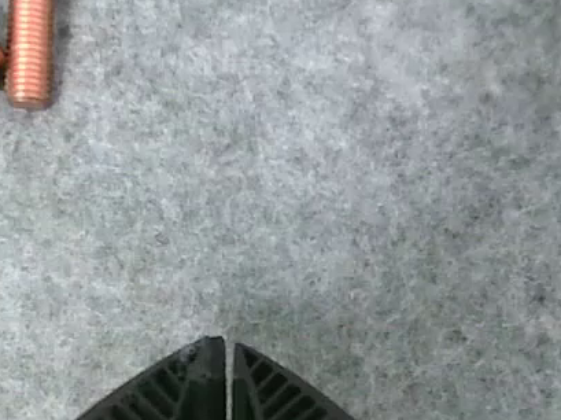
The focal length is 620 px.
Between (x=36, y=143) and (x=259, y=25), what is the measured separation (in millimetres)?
59

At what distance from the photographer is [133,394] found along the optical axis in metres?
0.104

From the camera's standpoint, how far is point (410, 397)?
0.135m

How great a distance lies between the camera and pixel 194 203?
142 mm

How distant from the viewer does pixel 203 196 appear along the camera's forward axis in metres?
0.142

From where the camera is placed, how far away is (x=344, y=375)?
135 mm

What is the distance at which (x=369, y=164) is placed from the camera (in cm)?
14.4

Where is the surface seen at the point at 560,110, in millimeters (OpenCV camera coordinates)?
(64, -23, 146)

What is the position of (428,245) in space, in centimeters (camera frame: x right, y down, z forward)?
(3.4, 0.8, 14.1)

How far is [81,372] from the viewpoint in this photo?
0.445 feet

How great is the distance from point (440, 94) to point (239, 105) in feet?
0.154

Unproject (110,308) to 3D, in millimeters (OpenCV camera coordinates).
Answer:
(-38, 22, 138)

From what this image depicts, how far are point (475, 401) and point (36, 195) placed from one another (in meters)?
0.109

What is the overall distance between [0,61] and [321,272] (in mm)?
86

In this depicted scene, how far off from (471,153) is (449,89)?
0.016m

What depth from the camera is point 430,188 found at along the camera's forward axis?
0.143m

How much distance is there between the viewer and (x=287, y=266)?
0.140 m

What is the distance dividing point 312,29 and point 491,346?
0.084 m
